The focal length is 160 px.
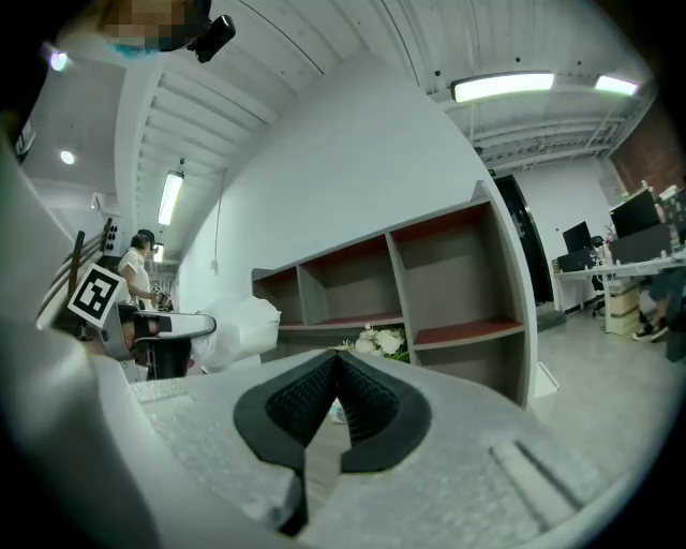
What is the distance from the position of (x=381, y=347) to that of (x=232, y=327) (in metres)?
0.321

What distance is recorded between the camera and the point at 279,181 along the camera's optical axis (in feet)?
2.771

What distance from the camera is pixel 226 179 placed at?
1373mm

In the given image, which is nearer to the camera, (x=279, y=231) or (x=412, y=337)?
(x=412, y=337)

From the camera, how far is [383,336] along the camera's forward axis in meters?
0.360

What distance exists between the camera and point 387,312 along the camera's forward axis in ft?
1.624

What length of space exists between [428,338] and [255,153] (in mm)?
1656

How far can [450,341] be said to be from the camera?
277 millimetres

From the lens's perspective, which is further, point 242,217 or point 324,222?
point 242,217

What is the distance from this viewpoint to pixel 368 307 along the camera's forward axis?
53.1 centimetres

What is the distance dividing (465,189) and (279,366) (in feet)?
1.980

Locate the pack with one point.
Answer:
(241, 330)

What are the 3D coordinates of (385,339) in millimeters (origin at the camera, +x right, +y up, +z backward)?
(98, -153, -351)

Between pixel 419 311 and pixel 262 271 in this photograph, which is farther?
pixel 262 271

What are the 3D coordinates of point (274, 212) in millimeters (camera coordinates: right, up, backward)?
(-377, 333, -830)

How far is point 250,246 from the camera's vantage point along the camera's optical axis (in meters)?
0.940

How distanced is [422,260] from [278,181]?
893 millimetres

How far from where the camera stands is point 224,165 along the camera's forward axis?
149.6 cm
